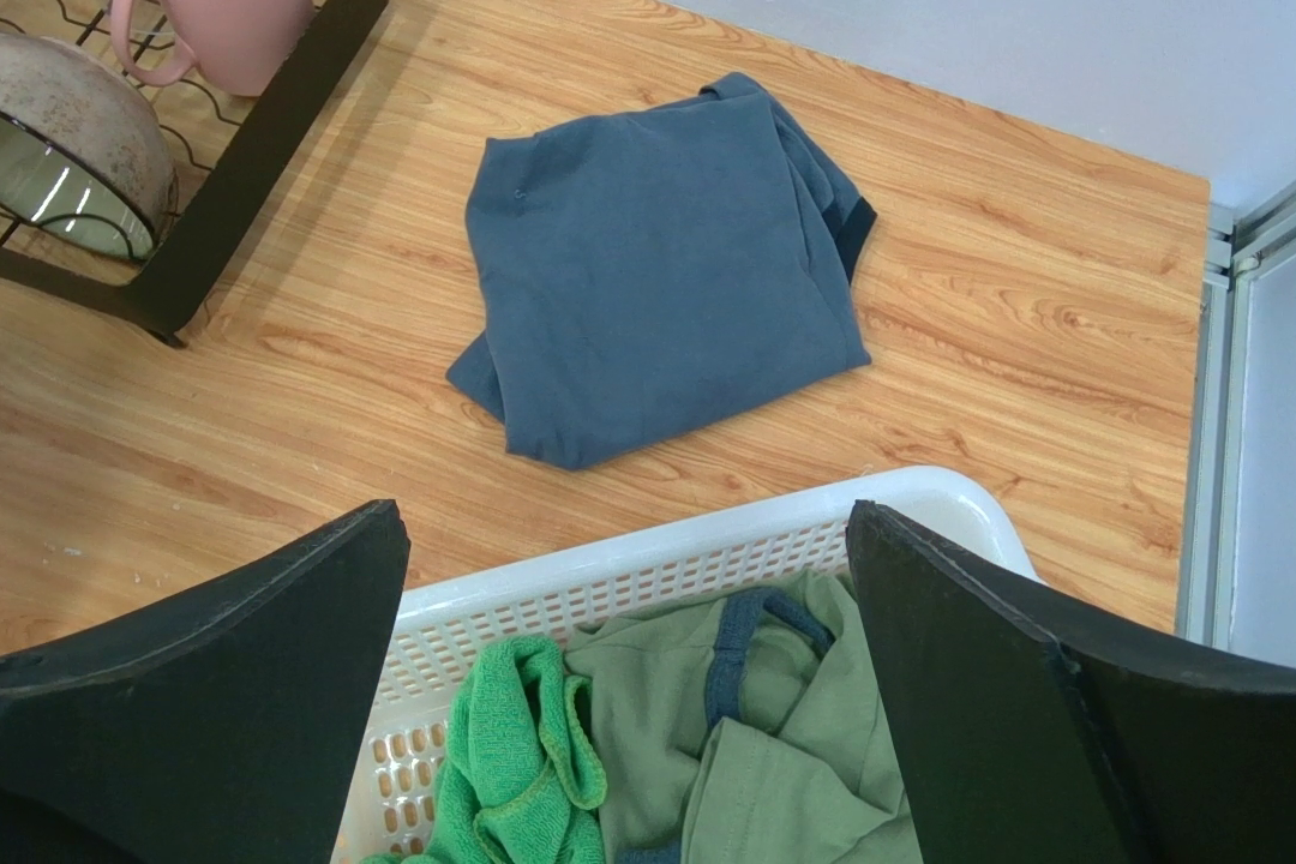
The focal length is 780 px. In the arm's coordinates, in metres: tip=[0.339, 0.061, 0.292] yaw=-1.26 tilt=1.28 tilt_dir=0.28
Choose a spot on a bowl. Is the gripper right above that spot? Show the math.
Bowl: at (13, 109)
Where the gripper would land: (587, 650)
Offset right in the image ≈ -0.258 m
Offset up in the image ≈ 0.216 m
Image right, in the arm's axes = (cos(yaw), sin(yaw)) = (cos(-1.26), sin(-1.26)) = (0.306, -0.952)
Image up, in the arm's axes = (-sin(yaw), cos(yaw)) = (0.952, 0.306)
Move = offset right * image right + offset up * image up = -0.258 * (0.306, -0.952) + 0.216 * (0.952, 0.306) = (0.127, 0.312) m
Goal = tip + move = (0.339, 0.061) + (0.127, 0.312) = (0.466, 0.373) m
Distance to move = sqrt(0.127^2 + 0.312^2) = 0.337 m
Lined up (within 0.02 m)? 0.337 >= 0.02, so no
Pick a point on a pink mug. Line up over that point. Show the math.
Pink mug: at (243, 43)
Where the gripper would land: (587, 650)
Offset right in the image ≈ -0.206 m
Offset up in the image ≈ 0.335 m
Image right, in the arm's axes = (cos(yaw), sin(yaw)) = (cos(-1.26), sin(-1.26)) = (0.306, -0.952)
Image up, in the arm's axes = (-sin(yaw), cos(yaw)) = (0.952, 0.306)
Move = offset right * image right + offset up * image up = -0.206 * (0.306, -0.952) + 0.335 * (0.952, 0.306) = (0.256, 0.299) m
Goal = tip + move = (0.339, 0.061) + (0.256, 0.299) = (0.595, 0.360) m
Distance to move = sqrt(0.256^2 + 0.299^2) = 0.394 m
Lined up before the move (within 0.02 m)? 0.394 >= 0.02, so no
